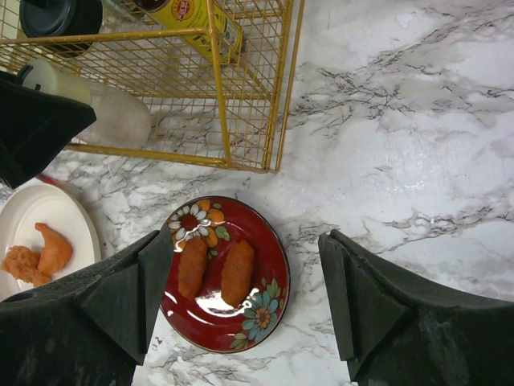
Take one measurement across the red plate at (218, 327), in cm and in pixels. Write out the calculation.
Actual span ≈ 15.6 cm
Opposite edges: (222, 352), (230, 199)
Span in pixels = √((230 - 222)² + (352 - 199)²) = 153 px
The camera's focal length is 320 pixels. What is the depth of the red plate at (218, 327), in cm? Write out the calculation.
Depth = focal length × actual span / span in pixels = 320 × 15.6 / 153 = 32.6 cm
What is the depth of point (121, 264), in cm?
9.9
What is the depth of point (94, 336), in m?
0.078
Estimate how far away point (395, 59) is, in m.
0.283
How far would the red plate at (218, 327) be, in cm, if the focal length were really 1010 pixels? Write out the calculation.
Depth = focal length × actual span / span in pixels = 1010 × 15.6 / 153 = 103.0 cm
